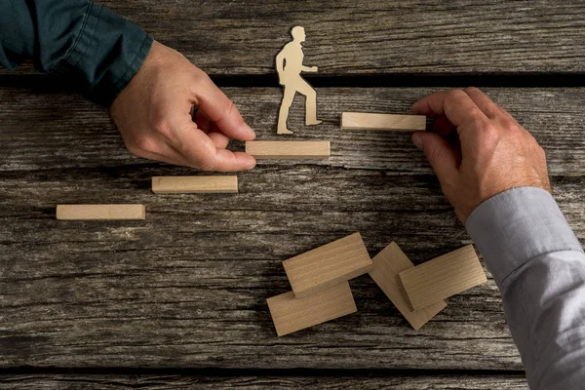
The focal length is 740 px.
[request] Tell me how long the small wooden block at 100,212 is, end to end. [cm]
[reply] 7.4 cm
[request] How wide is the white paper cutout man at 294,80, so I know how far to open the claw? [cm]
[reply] 3.4 cm
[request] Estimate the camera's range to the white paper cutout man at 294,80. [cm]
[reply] 64.9 cm
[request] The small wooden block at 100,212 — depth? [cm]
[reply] 62.2 cm
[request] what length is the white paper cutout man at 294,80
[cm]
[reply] 9.1 cm
